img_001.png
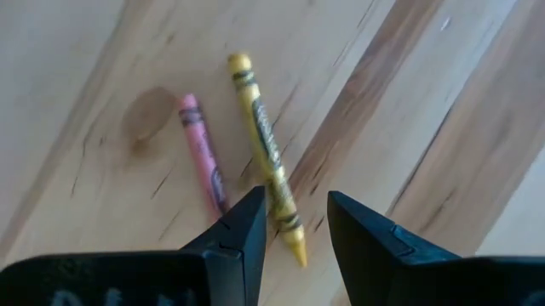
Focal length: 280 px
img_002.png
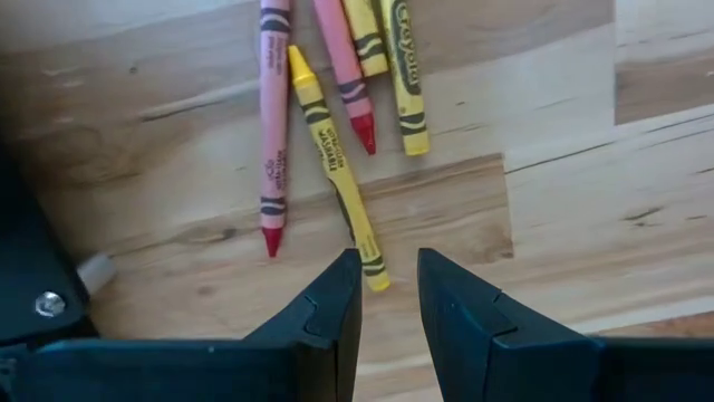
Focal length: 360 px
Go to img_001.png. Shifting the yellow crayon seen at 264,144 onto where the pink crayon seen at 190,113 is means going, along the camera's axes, 3 cm to the left, 1 cm up and 0 cm back.
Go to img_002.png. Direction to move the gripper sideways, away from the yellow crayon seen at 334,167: right.
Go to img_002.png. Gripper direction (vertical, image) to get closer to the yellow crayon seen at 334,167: up.
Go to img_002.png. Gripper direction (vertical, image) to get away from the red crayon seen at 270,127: down.
